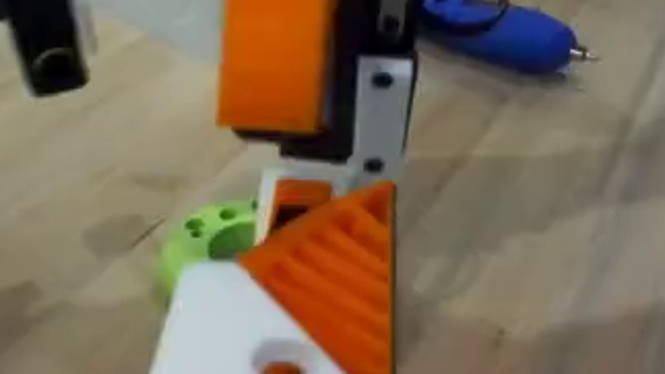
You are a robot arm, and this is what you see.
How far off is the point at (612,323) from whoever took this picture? approximately 37.8cm
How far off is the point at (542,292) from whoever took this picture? approximately 39.7cm
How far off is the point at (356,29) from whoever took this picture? approximately 23.6cm
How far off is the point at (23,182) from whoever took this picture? approximately 49.8cm
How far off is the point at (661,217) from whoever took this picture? approximately 44.0cm
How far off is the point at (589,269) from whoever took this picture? approximately 41.0cm
